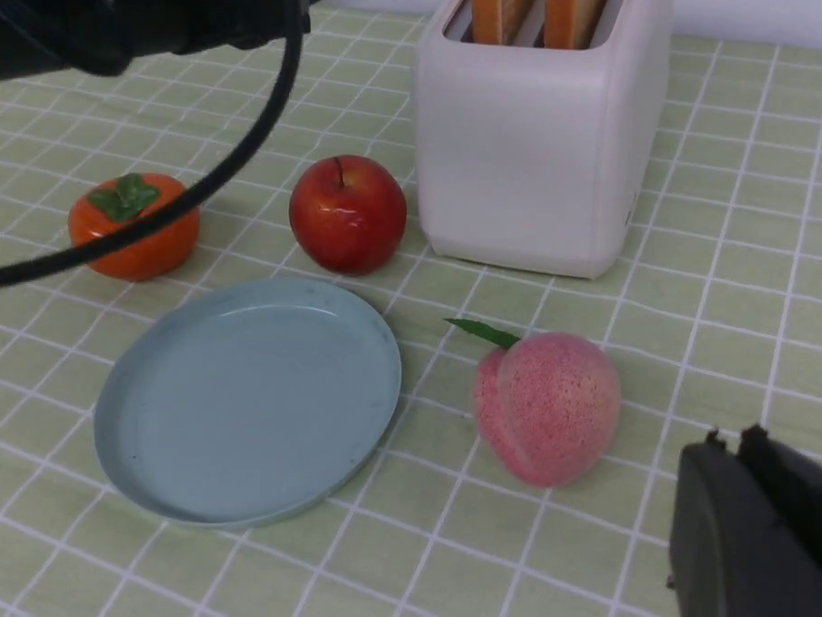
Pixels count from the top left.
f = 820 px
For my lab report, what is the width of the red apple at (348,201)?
Just about 80 mm.
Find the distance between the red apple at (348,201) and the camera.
Close to 537 mm.
